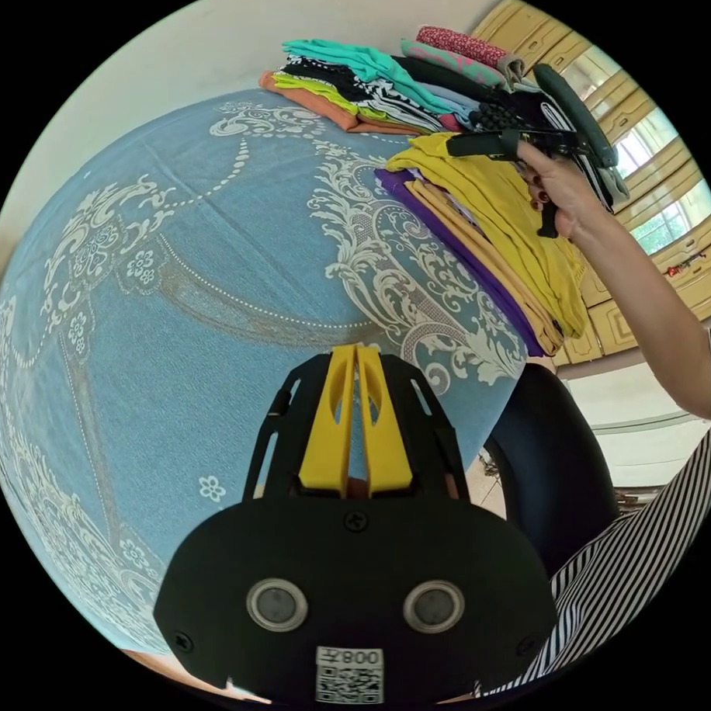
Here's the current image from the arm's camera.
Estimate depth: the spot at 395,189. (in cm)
Approx. 31.6 centimetres

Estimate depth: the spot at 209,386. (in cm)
Approx. 19.5 centimetres

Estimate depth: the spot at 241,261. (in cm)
Approx. 23.3 centimetres

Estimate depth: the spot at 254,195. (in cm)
Approx. 25.9 centimetres

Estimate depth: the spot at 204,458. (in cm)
Approx. 17.7 centimetres

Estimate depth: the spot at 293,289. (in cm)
Approx. 24.3 centimetres

